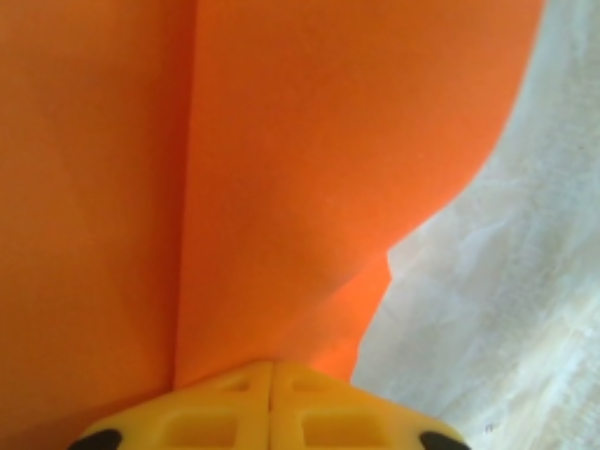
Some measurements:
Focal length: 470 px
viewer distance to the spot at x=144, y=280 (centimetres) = 6.7
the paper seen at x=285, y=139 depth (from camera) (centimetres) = 7.5
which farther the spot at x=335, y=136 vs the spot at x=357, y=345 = spot at x=357, y=345
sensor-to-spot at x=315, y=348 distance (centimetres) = 9.7
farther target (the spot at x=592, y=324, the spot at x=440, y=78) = spot at x=592, y=324
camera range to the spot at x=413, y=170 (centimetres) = 9.9
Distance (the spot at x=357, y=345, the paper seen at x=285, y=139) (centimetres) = 5.7
